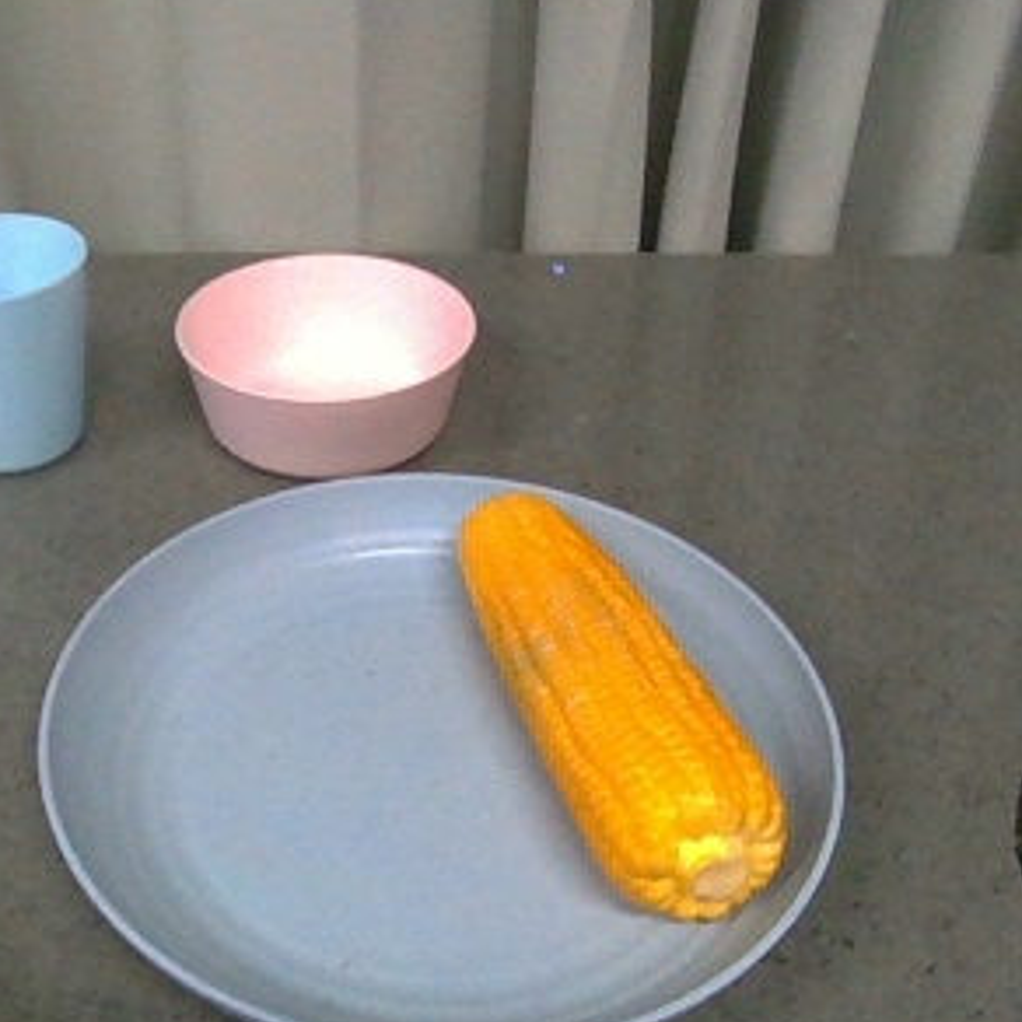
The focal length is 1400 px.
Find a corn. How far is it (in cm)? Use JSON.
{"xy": [677, 803], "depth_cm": 34.3}
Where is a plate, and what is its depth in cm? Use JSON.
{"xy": [302, 803], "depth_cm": 39.8}
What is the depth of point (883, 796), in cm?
40.4
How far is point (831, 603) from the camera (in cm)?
47.9
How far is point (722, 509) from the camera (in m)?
0.524
